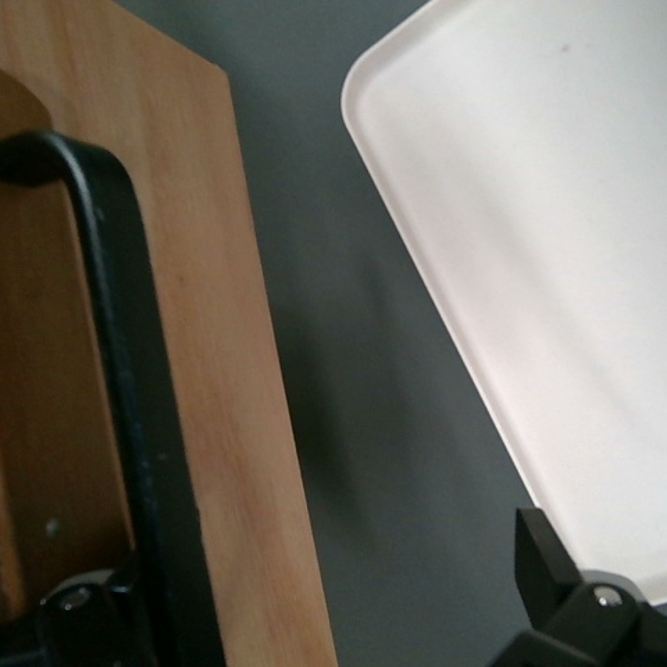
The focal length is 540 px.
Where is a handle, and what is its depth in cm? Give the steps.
Pixel: (32, 159)
Edge pixels: (40, 132), (218, 626)
Apparent size = √((218 - 40)² + (626 - 132)²) = 525 px
Real size ≈ 11.6 cm
Distance from the camera = focal length · real size / apparent size = 540 · 11.6 / 525 = 11.9 cm
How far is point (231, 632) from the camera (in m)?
0.159
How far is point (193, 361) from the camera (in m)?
0.169
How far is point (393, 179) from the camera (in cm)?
36.3
